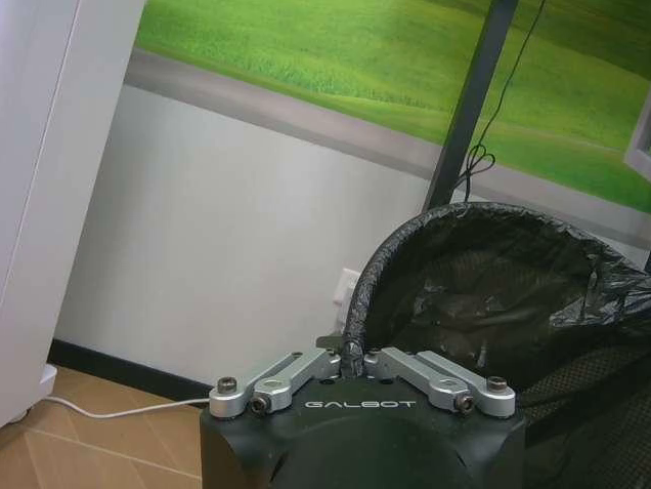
(1) Guess how far point [564, 178] is from the lens.
Solution: 0.952 m
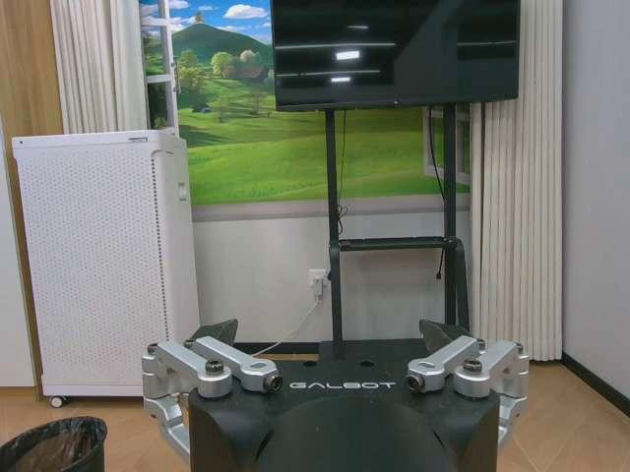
(2) Guess how far point [70, 264] is from the lens.
Solution: 1.439 m
